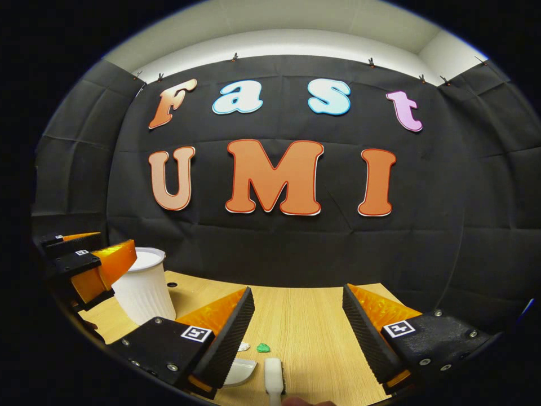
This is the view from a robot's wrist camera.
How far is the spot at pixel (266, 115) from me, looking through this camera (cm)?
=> 60.4 centimeters.
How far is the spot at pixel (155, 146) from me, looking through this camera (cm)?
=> 62.1 centimeters.
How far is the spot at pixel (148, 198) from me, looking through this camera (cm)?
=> 61.2 centimeters.
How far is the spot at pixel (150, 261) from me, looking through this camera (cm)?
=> 41.1 centimeters.
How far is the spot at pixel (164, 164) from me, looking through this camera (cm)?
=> 59.9 centimeters.
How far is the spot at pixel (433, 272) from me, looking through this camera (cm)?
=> 54.1 centimeters.
